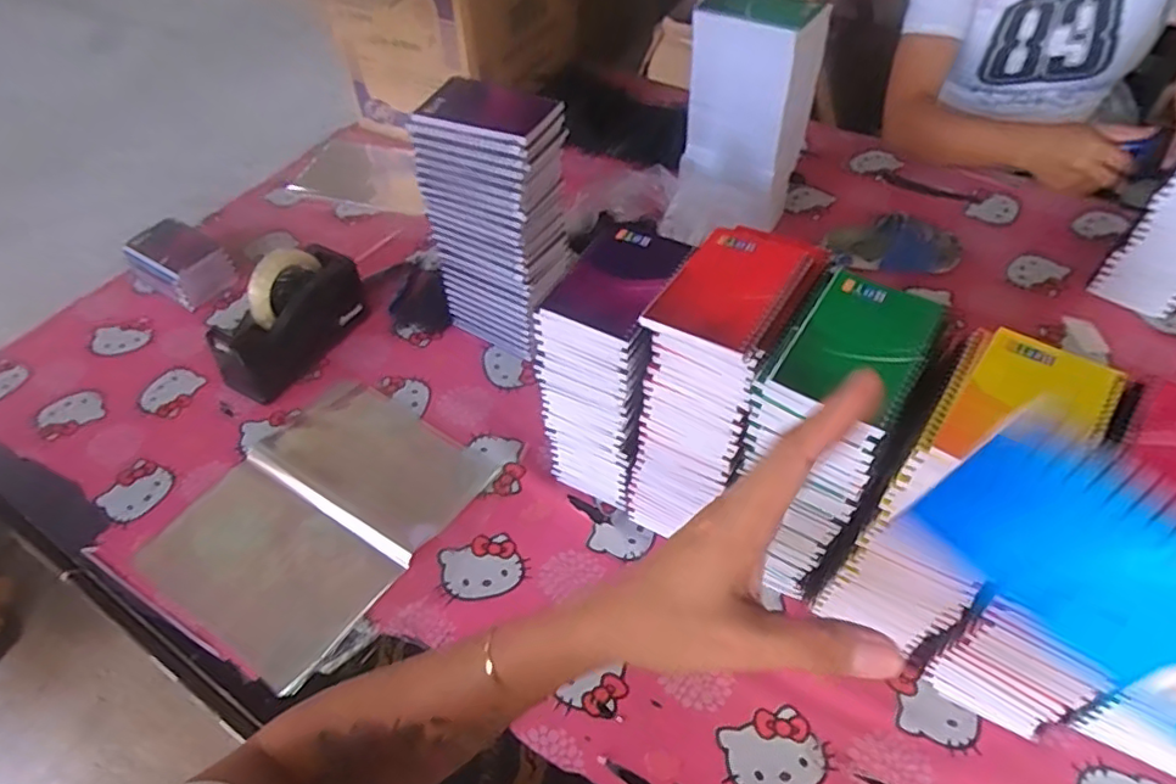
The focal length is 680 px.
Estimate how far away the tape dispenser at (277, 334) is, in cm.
83.8
